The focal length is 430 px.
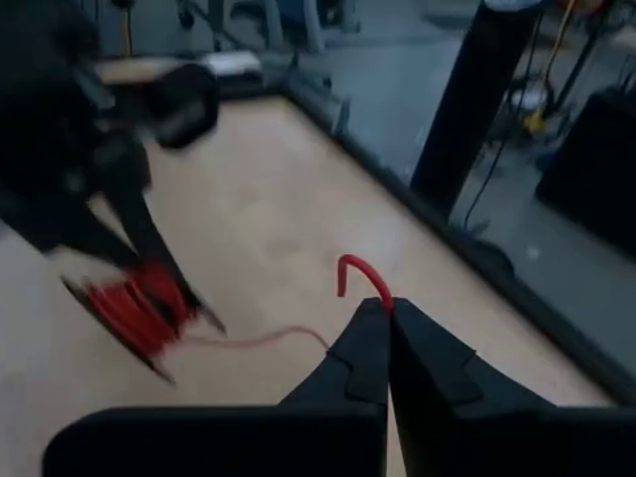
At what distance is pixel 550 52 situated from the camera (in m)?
2.80

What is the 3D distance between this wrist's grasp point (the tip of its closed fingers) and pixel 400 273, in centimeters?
41.1

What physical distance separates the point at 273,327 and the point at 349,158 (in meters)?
0.34

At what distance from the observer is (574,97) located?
2.62 metres

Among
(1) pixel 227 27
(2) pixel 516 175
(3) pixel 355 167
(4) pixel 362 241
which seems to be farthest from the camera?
(1) pixel 227 27

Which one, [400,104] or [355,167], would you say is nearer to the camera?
[355,167]

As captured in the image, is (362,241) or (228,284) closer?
(228,284)

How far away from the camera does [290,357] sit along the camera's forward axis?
410 mm

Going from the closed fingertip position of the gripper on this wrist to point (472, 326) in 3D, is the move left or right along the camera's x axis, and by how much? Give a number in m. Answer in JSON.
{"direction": "right", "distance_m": 0.153}

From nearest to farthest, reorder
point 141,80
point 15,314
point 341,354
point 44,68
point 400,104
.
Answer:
point 341,354
point 44,68
point 15,314
point 141,80
point 400,104

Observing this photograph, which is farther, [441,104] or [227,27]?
[227,27]

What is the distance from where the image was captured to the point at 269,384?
38.7cm

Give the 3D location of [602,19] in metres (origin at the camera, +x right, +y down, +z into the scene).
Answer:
(1.558, -1.204, 2.241)

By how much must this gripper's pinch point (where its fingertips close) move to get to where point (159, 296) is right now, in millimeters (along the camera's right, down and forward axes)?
(-90, 7, 93)

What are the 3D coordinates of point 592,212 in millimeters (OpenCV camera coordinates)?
(1302, -123, 1941)

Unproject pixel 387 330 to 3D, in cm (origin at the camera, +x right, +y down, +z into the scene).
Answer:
(1.4, 1.8, 8.2)

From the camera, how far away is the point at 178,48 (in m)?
2.73

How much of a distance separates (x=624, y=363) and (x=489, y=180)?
1090 millimetres

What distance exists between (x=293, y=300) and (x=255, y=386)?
10.4 centimetres

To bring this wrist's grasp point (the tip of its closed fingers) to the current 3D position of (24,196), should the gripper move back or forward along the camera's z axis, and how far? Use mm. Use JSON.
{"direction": "forward", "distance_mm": 111}

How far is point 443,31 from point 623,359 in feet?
12.08

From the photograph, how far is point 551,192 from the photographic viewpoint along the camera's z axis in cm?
205.6

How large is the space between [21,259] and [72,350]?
13.0 cm

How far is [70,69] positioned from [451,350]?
0.20 metres

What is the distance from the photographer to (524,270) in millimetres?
1750

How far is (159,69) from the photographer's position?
0.78 meters

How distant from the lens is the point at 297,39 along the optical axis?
2069 millimetres
